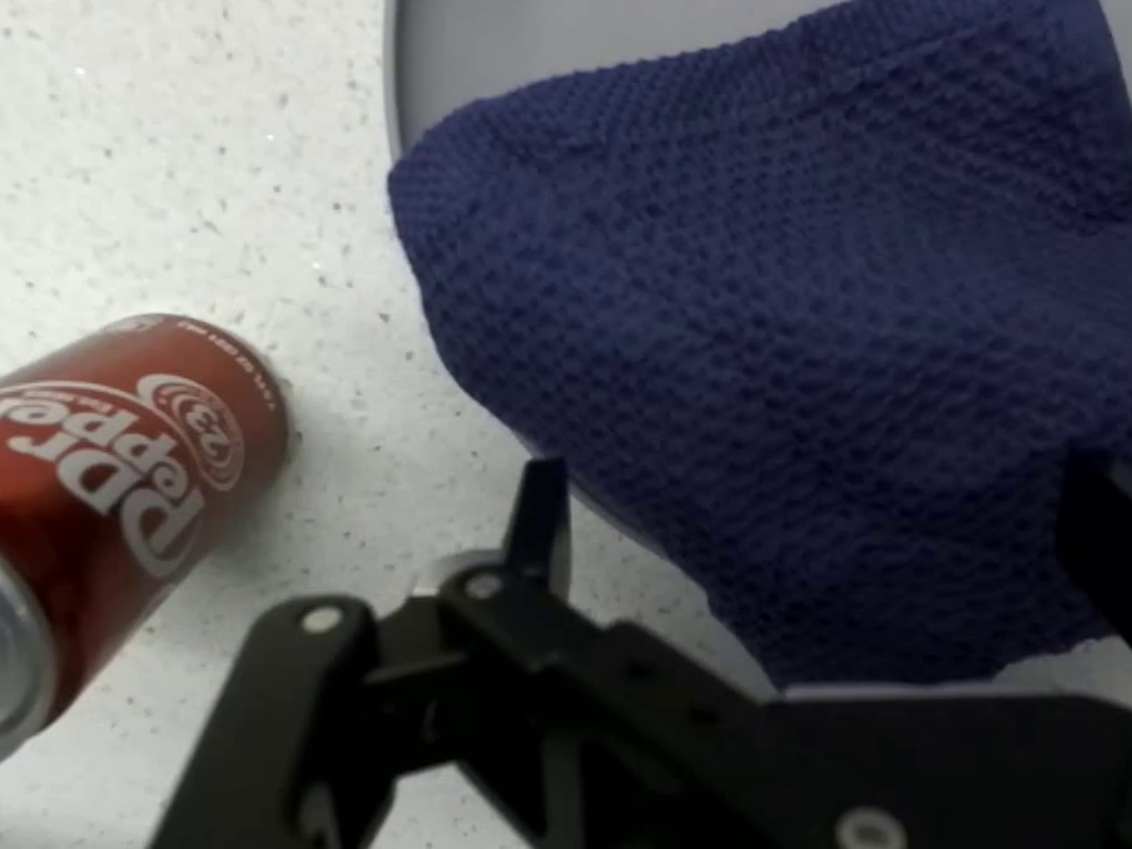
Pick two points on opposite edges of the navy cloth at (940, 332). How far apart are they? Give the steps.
Real span ≈ 14.7 cm
Opposite edges: (845, 4), (1034, 653)
Span in pixels = √((1034 − 845)² + (653 − 4)²) = 676 px
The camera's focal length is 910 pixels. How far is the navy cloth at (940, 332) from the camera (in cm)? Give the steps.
Distance = focal length × real span ÷ span in pixels = 910 × 14.7 ÷ 676 = 19.8 cm
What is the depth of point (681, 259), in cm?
18.1
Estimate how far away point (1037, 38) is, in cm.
19.8
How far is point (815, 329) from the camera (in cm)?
17.6
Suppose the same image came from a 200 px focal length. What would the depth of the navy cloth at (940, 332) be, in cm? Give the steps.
Distance = focal length × real span ÷ span in pixels = 200 × 14.7 ÷ 676 = 4.3 cm
